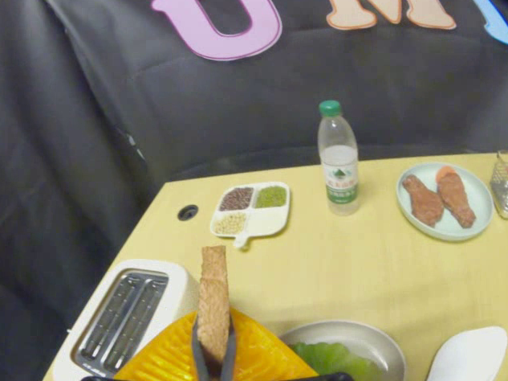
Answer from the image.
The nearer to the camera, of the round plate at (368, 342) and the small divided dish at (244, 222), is the round plate.
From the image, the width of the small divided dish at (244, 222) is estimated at 16 centimeters.
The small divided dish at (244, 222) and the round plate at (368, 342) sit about 33 centimeters from each other.
